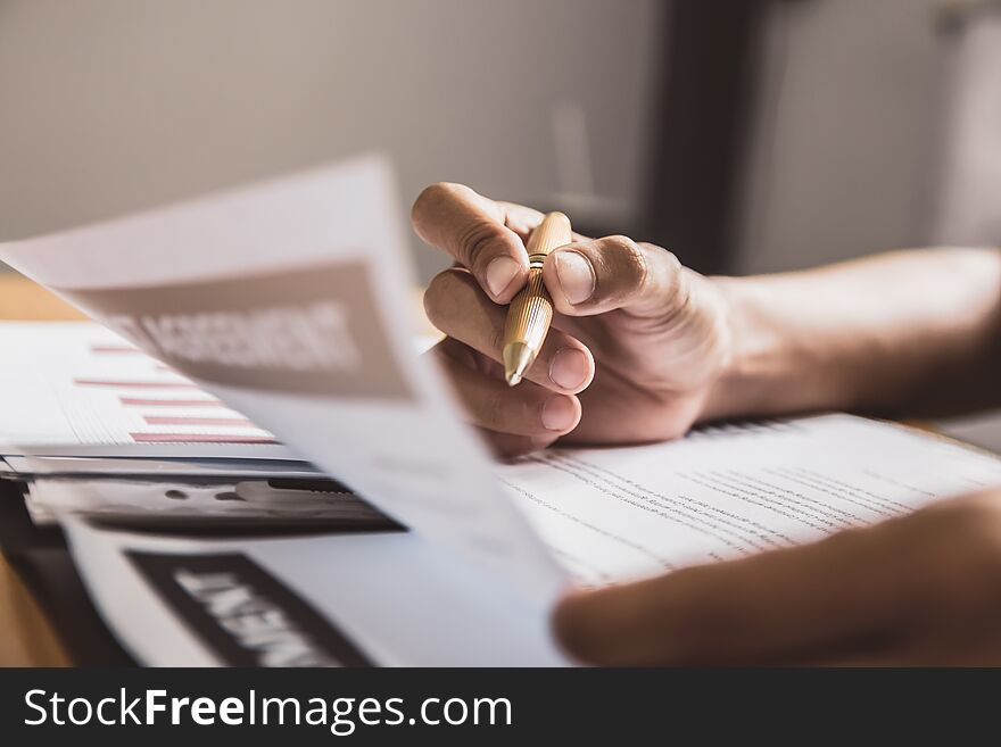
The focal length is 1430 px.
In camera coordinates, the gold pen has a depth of sixty-nine centimetres.
